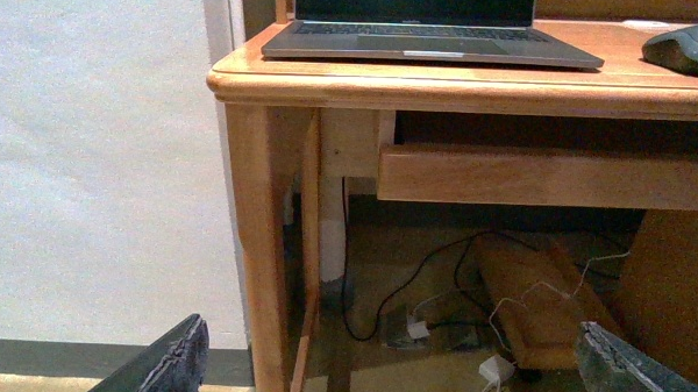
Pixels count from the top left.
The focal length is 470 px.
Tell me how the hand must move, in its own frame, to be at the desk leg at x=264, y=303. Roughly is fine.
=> Left by 4in; down by 10in; forward by 13in
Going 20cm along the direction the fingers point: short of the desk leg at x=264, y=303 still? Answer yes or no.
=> Yes
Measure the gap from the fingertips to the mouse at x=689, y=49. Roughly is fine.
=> 18in
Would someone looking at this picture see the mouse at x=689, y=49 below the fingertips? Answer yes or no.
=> No
